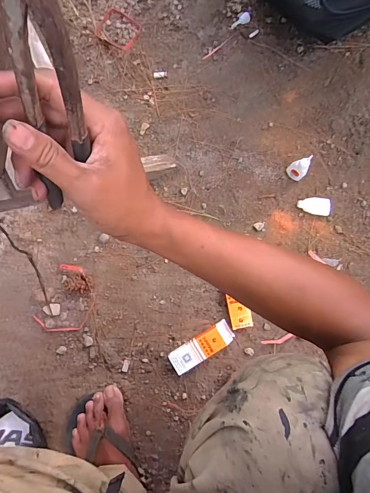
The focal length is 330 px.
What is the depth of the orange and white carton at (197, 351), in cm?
59.7
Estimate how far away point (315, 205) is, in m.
0.602
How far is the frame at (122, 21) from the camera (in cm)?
62.6
